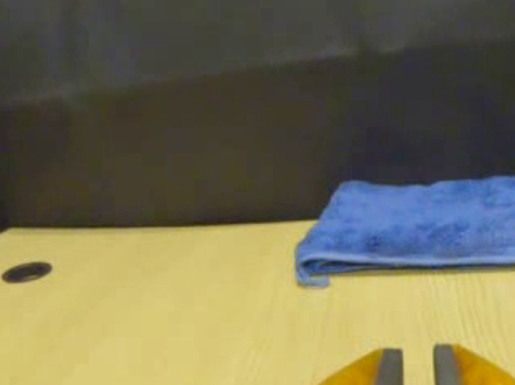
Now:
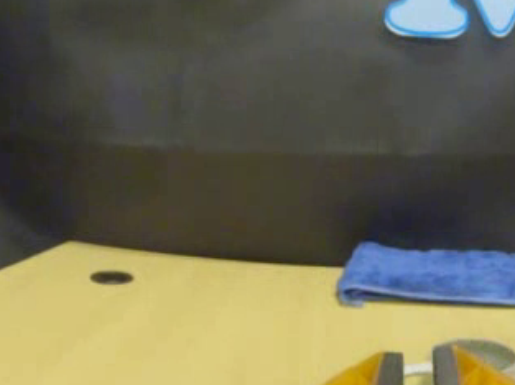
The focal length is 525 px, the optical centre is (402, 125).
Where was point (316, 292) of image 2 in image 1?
[272, 262]
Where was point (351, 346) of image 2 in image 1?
[290, 365]
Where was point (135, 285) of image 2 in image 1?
[57, 276]
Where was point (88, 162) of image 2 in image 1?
[0, 131]
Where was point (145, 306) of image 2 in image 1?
[46, 310]
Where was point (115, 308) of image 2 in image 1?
[12, 316]
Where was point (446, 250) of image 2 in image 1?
[460, 185]
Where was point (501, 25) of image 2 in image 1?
out of view
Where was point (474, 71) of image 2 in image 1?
out of view
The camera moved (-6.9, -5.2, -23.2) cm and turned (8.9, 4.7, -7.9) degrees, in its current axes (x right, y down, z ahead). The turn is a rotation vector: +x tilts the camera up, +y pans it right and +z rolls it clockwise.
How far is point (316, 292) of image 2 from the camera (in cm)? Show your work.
In image 1: (272, 262)
Lens distortion: too large to triangulate
Depth by eye ≈ 66.9 cm
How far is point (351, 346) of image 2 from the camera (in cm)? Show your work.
In image 1: (290, 365)
Lens distortion: too large to triangulate
Depth by eye ≈ 49.3 cm
